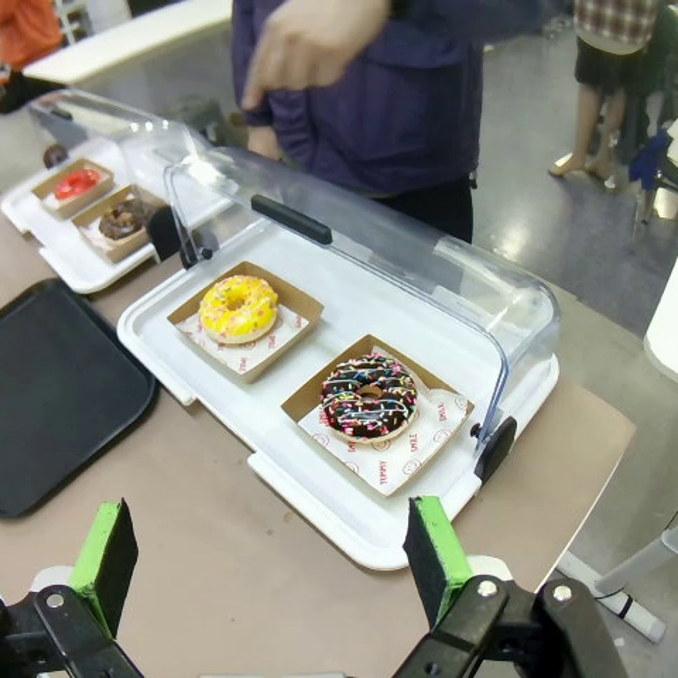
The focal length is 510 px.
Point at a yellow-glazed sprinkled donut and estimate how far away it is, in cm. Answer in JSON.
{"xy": [238, 311], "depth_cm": 57.8}
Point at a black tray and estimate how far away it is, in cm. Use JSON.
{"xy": [40, 387], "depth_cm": 59.1}
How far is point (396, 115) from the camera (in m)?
0.678
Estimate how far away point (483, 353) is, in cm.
54.0
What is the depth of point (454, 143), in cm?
72.6
